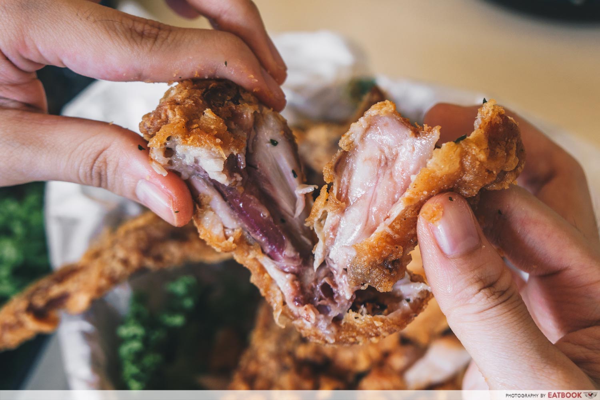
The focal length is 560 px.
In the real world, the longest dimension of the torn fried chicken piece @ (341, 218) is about 87 mm.
